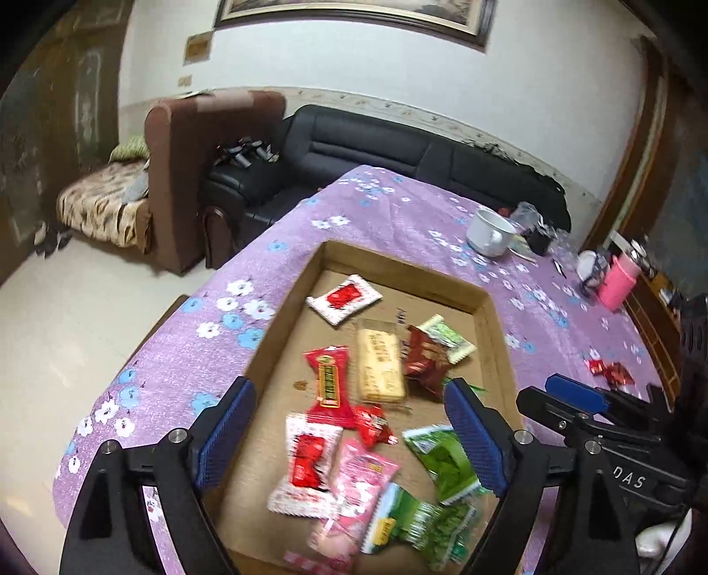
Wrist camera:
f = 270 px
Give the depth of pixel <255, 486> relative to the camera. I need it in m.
0.14 meters.
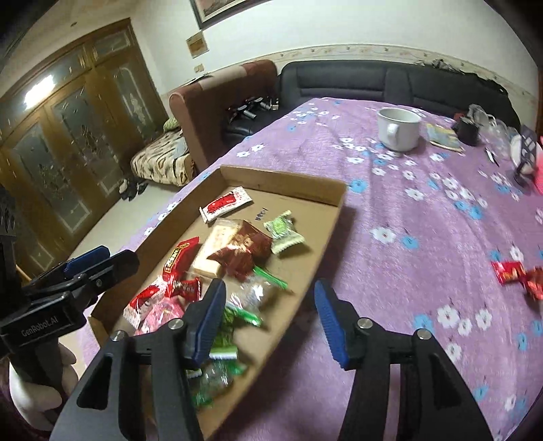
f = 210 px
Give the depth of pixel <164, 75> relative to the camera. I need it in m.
2.13 meters.
